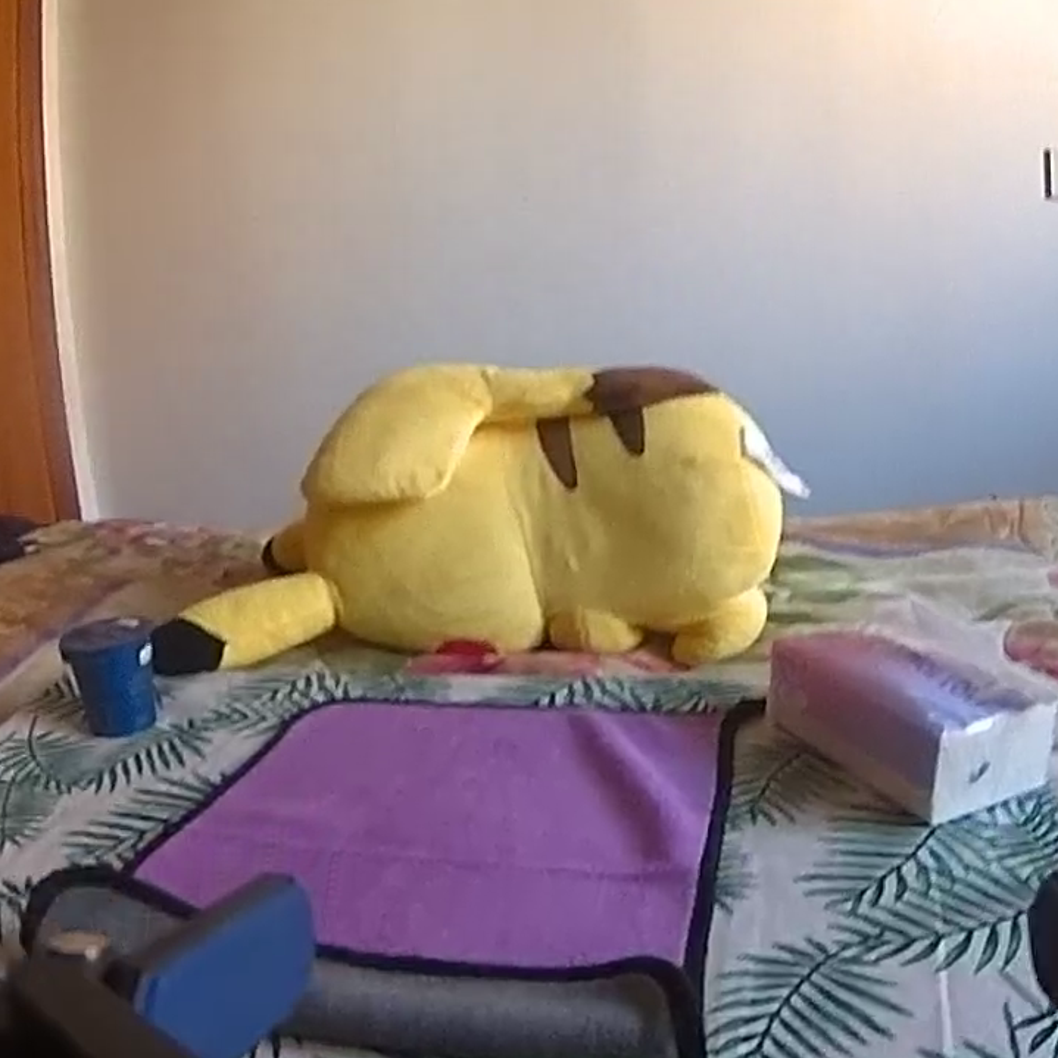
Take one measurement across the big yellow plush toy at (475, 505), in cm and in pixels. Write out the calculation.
Actual size ≈ 21.3 cm
Endpoints: (473, 364), (478, 641)
Apparent size = √((478 − 473)² + (641 − 364)²) = 277 px
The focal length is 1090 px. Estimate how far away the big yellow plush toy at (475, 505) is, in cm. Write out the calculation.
Depth = focal length × actual size / apparent size = 1090 × 21.3 / 277 = 83.8 cm
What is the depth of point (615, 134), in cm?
163.9
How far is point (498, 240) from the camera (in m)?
1.717
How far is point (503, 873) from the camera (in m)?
0.488
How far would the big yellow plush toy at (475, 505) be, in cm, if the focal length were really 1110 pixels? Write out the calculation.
Depth = focal length × actual size / apparent size = 1110 × 21.3 / 277 = 85.4 cm
